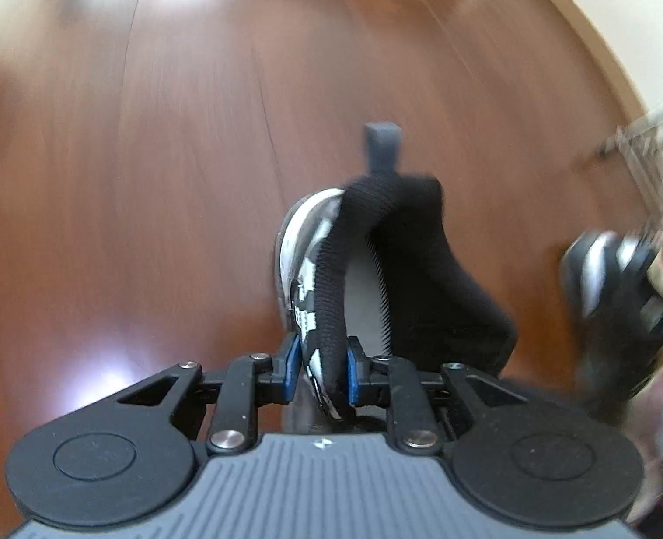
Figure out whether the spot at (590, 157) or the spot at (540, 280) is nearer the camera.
spot at (540, 280)

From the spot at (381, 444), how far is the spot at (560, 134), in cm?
51.6

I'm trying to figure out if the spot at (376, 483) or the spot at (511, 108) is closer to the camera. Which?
spot at (376, 483)

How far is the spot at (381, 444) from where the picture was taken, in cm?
6.2

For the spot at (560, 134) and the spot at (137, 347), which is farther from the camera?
spot at (560, 134)

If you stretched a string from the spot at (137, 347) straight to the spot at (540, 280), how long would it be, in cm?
38.0

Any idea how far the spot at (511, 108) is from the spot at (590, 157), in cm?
20.3

